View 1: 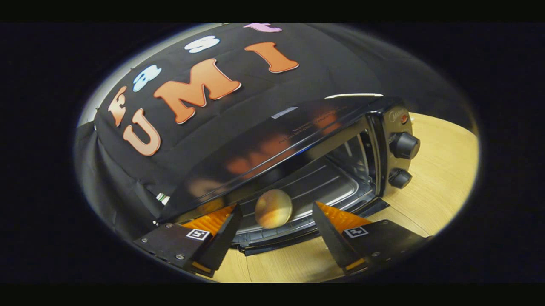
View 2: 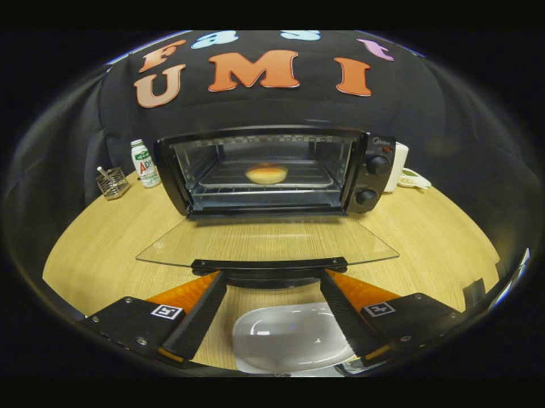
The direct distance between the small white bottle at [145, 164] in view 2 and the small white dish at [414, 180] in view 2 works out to eighty-nine centimetres.
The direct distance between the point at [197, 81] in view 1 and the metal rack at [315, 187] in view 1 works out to seventy-one centimetres.
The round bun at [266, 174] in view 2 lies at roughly thirty-one centimetres from the camera.
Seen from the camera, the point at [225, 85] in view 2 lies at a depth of sixty-one centimetres.
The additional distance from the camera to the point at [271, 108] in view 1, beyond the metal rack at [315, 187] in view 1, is thirty-nine centimetres.
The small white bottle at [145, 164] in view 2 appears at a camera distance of forty-five centimetres.
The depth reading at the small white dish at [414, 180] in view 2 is fifty-one centimetres.
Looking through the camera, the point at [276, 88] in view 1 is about fifty-seven centimetres away.
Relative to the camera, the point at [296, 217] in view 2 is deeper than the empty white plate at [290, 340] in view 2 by twenty-one centimetres.
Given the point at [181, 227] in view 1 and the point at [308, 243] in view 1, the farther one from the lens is the point at [308, 243] in view 1.
